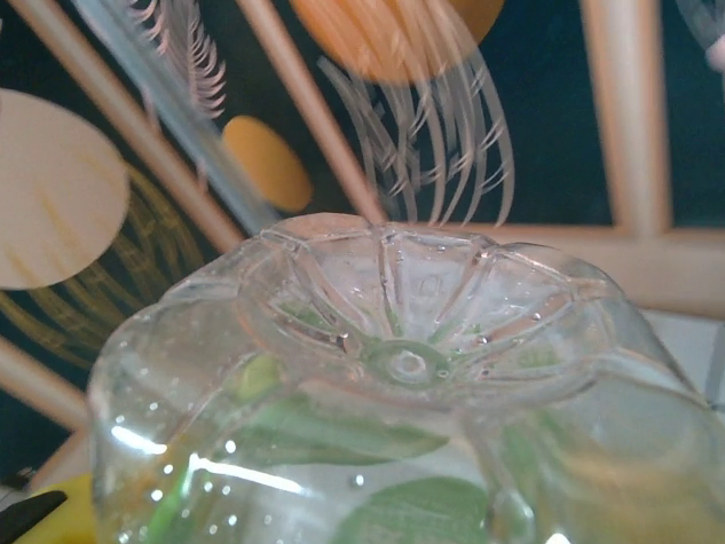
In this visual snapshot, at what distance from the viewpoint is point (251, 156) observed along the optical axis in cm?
73.0

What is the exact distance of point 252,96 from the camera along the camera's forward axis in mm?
617

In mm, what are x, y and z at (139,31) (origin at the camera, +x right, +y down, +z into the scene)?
(-317, -342, 639)

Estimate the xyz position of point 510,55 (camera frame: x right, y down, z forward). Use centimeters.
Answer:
(12.8, -18.8, 39.2)

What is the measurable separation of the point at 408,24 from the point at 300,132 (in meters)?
0.24

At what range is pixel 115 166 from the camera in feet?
2.17

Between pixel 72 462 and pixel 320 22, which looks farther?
pixel 72 462

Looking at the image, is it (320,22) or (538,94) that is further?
(320,22)

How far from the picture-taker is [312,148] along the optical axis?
633 millimetres

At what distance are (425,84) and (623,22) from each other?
181mm

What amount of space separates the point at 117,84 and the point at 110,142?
3.33 inches

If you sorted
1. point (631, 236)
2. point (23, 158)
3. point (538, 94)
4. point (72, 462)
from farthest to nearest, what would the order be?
point (72, 462) > point (23, 158) > point (631, 236) > point (538, 94)

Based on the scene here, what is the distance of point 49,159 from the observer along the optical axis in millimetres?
604

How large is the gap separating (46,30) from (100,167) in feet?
0.59

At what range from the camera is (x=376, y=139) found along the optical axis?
21.76 inches

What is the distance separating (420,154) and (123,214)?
1.492 ft

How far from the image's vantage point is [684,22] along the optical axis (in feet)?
1.02

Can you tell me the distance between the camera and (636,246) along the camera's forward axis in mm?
463

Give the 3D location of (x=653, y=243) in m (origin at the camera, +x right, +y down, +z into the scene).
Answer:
(0.291, -0.029, 0.450)

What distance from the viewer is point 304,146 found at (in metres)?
0.64

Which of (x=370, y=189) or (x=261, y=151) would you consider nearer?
(x=370, y=189)

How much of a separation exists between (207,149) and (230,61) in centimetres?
18.6

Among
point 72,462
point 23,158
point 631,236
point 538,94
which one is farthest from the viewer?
point 72,462
